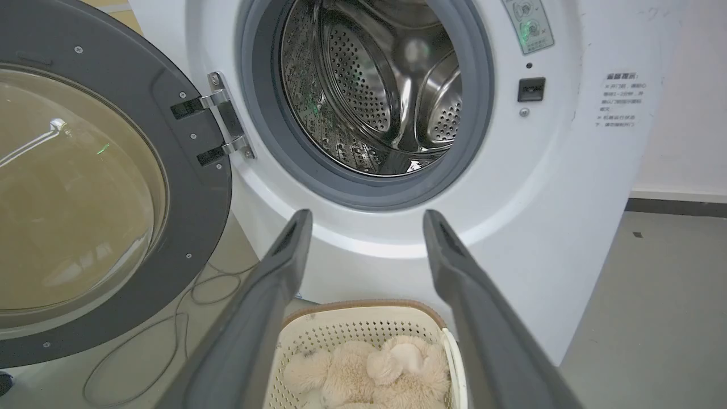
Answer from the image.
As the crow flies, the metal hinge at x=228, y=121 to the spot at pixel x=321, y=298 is 16.4 in.
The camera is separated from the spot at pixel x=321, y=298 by 25.1 in.
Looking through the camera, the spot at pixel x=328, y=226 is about 19.9 in away.
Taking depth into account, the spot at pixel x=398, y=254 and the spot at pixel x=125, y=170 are 14.9 in apart.
